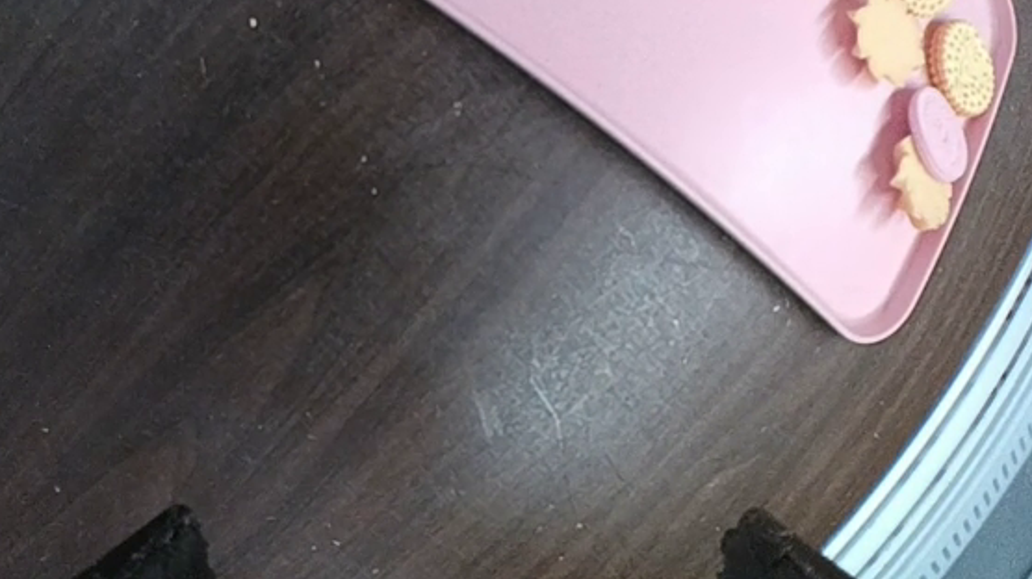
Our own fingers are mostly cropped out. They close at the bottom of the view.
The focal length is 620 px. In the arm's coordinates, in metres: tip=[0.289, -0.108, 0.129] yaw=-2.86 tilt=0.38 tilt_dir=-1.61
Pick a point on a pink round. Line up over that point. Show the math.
Pink round: pixel (936, 128)
Where the gripper would land: (421, 360)
Error right in the image ≈ 0.227 m
Error up in the image ≈ 0.093 m
Image right, in the arm's axes = (cos(yaw), sin(yaw)) = (cos(-2.86), sin(-2.86)) = (-0.961, -0.278)
Image up, in the arm's axes = (-sin(yaw), cos(yaw)) = (0.278, -0.961)
Move = error right * image right + error up * image up = 0.227 * (-0.961, -0.278) + 0.093 * (0.278, -0.961) = (-0.192, -0.152) m
Target = tip + move = (0.289, -0.108) + (-0.192, -0.152) = (0.097, -0.260) m
Length of the move = sqrt((-0.192)^2 + (-0.152)^2) = 0.245 m
Lined up to begin with (within 0.02 m)? 0.245 >= 0.02, so no
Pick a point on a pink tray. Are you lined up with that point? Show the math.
Pink tray: pixel (656, 2)
Where the gripper would land: (421, 360)
Error right in the image ≈ 0.084 m
Error up in the image ≈ 0.130 m
Image right, in the arm's axes = (cos(yaw), sin(yaw)) = (cos(-2.86), sin(-2.86)) = (-0.961, -0.278)
Image up, in the arm's axes = (-sin(yaw), cos(yaw)) = (0.278, -0.961)
Move = error right * image right + error up * image up = 0.084 * (-0.961, -0.278) + 0.130 * (0.278, -0.961) = (-0.045, -0.148) m
Target = tip + move = (0.289, -0.108) + (-0.045, -0.148) = (0.244, -0.256) m
Length of the move = sqrt((-0.045)^2 + (-0.148)^2) = 0.155 m
Lined up (within 0.02 m)? 0.155 >= 0.02, so no
